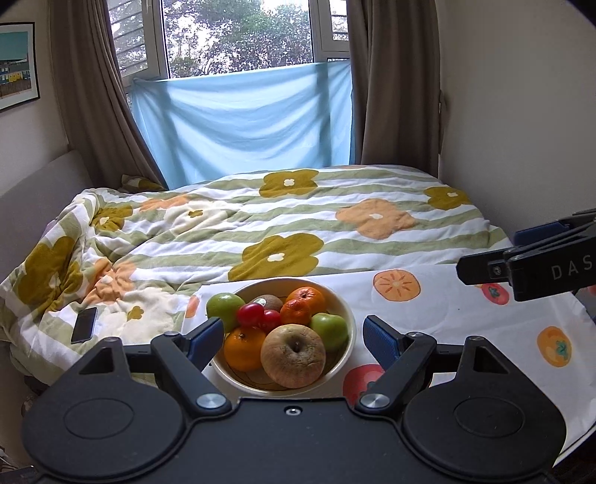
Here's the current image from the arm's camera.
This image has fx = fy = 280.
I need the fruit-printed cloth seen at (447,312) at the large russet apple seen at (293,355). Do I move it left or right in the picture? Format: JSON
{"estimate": "left"}

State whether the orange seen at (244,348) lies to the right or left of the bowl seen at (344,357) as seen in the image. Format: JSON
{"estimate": "left"}

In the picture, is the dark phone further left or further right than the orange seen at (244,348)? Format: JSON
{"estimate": "left"}

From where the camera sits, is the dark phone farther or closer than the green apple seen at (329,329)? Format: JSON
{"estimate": "farther"}

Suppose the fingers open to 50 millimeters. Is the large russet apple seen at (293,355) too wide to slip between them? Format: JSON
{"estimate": true}

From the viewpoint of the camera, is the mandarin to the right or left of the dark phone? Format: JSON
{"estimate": "right"}

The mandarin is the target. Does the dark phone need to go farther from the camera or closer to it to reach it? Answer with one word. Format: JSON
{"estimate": "closer"}

